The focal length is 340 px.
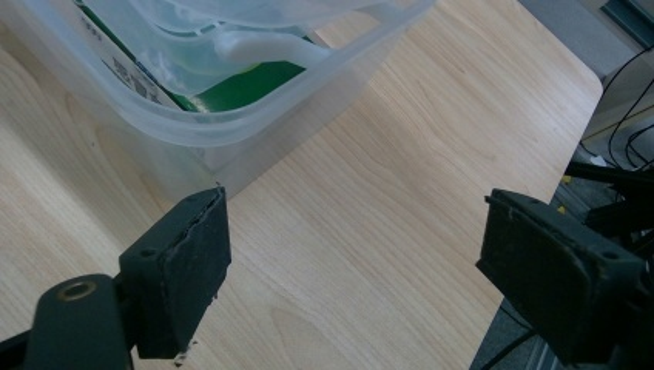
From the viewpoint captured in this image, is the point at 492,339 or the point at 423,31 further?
the point at 492,339

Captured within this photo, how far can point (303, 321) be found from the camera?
7.67 inches

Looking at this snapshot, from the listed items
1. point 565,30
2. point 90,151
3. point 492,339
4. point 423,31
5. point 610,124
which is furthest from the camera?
point 565,30

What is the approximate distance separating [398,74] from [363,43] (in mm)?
160

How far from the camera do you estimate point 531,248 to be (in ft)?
0.251

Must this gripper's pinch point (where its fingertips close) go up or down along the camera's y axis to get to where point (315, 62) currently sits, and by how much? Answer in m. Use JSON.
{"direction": "up", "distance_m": 0.059}

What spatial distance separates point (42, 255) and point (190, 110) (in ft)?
0.365

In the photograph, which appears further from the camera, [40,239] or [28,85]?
[28,85]

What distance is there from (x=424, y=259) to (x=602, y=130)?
148.1 centimetres

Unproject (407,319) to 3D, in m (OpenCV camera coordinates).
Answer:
(0.053, 0.088, 0.216)

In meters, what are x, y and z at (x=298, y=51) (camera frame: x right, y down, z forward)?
(-0.012, -0.055, 0.138)

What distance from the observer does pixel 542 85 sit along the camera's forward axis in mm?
366

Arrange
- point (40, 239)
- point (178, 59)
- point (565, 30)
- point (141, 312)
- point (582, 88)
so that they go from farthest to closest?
1. point (565, 30)
2. point (582, 88)
3. point (40, 239)
4. point (178, 59)
5. point (141, 312)

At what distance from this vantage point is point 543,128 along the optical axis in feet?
1.111

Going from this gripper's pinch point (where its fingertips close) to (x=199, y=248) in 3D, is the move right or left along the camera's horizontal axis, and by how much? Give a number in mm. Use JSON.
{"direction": "left", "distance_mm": 38}

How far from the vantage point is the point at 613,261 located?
0.197 feet

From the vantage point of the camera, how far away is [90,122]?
7.73 inches

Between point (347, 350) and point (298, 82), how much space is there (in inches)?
6.07

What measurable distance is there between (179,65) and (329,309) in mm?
153

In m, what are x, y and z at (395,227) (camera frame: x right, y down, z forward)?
(0.049, 0.031, 0.240)

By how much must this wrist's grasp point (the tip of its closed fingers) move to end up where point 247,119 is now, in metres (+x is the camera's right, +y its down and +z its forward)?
(-0.037, -0.030, 0.006)

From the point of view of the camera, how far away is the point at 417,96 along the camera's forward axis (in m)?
0.297

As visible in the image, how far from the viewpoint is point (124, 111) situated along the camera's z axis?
0.358 feet

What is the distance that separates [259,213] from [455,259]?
0.479ft

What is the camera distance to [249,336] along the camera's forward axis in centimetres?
18.2

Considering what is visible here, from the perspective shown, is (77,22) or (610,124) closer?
(77,22)

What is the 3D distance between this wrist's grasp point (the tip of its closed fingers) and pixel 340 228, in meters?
0.115
